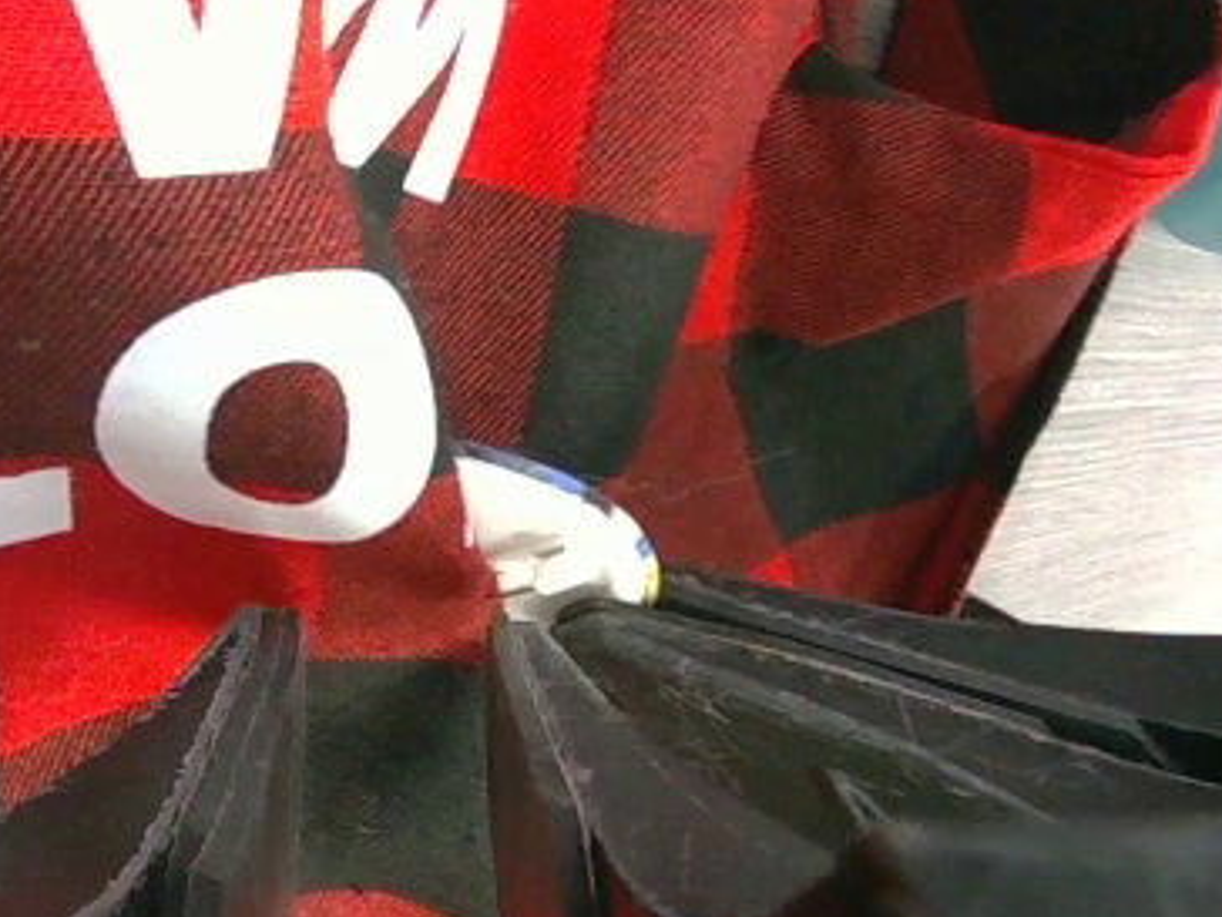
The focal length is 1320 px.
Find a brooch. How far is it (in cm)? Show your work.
Position in the image: (558, 542)
Edge pixels: (467, 537), (630, 515)
Size in pixels = √((630 - 467)² + (537 - 515)²) = 164 px
Real size ≈ 1.9 cm
Depth = focal length · real size / size in pixels = 1320 · 1.9 / 164 = 15.3 cm
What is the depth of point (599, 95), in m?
0.164
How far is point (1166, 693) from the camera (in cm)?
15.0
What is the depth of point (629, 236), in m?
0.173
